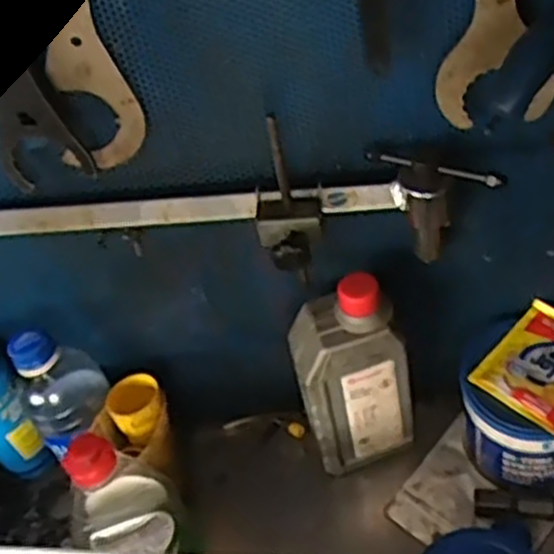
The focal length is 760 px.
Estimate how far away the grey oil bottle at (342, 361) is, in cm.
59.5
